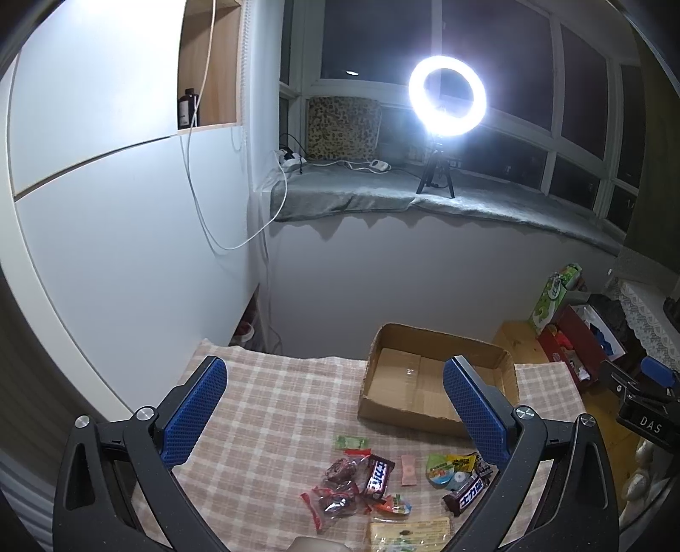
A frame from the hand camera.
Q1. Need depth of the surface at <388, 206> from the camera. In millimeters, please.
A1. It's 703mm away.

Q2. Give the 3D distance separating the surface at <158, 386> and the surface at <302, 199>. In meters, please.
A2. My estimate is 0.589m.

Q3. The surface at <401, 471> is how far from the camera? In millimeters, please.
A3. 292mm.

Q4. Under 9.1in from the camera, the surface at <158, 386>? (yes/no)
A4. no

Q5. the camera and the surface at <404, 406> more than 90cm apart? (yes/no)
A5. no

